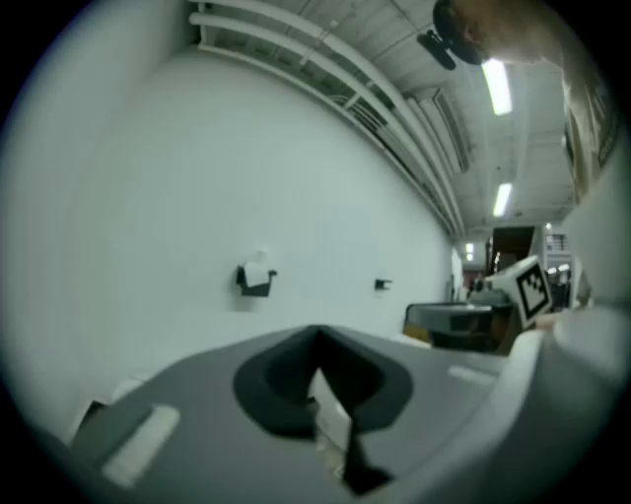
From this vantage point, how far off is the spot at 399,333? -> approximately 1611 millimeters
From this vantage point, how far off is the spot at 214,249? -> approximately 610 millimeters
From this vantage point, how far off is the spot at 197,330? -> approximately 543 millimeters
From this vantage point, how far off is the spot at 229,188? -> approximately 643 millimeters
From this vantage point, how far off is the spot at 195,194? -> approximately 555 millimeters
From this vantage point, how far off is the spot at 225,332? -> approximately 616 millimeters
